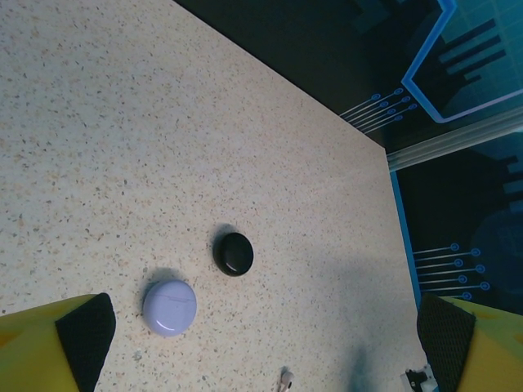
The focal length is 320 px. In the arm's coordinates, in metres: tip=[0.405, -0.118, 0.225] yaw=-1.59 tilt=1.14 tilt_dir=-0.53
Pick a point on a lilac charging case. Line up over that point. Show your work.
Lilac charging case: at (169, 304)
Where the gripper would land: (50, 329)
Error right in the image ≈ 0.082 m
Error up in the image ≈ 0.024 m
Image right, in the arm's axes = (cos(yaw), sin(yaw)) = (cos(-1.59), sin(-1.59)) = (-0.019, -1.000)
Image up, in the arm's axes = (-sin(yaw), cos(yaw)) = (1.000, -0.019)
Move = error right × image right + error up × image up = 0.082 × (-0.019, -1.000) + 0.024 × (1.000, -0.019) = (0.022, -0.082) m
Goal = tip + move = (0.405, -0.118) + (0.022, -0.082) = (0.427, -0.200) m
Distance to move = √(0.022² + (-0.082)²) = 0.085 m
Already lined up (within 0.02 m)? 0.085 ≥ 0.02, so no
